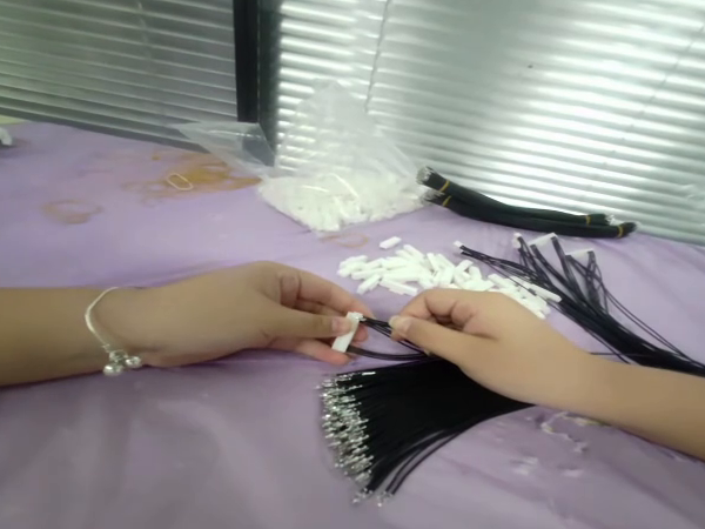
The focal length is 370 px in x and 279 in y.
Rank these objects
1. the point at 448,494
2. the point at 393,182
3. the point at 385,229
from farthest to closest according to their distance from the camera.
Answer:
the point at 393,182 > the point at 385,229 > the point at 448,494

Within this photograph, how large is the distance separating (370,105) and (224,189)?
0.282 metres

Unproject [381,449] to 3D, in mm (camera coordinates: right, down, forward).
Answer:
(13, 116, 162)

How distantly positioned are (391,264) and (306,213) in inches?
5.50

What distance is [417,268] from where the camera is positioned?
0.337 metres

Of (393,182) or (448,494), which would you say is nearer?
(448,494)

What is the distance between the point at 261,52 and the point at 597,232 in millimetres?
574

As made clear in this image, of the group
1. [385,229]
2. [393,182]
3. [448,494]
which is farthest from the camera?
[393,182]

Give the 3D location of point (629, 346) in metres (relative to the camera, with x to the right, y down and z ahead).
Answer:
(0.215, 0.084, 0.266)

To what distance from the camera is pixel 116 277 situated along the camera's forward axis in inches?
10.53

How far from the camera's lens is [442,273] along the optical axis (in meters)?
0.338

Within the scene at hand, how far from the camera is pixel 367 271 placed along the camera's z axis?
12.89 inches

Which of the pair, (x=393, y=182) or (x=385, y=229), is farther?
(x=393, y=182)

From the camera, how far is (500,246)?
441 millimetres

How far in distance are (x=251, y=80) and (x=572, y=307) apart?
0.573 metres

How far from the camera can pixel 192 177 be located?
512 millimetres

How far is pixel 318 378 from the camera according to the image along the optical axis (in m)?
0.203

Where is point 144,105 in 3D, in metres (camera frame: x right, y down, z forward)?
(-0.328, -0.332, 0.654)

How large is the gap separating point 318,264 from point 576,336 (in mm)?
226

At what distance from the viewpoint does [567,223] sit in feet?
1.781

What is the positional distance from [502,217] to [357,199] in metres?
0.223

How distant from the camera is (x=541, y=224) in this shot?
53.6 cm
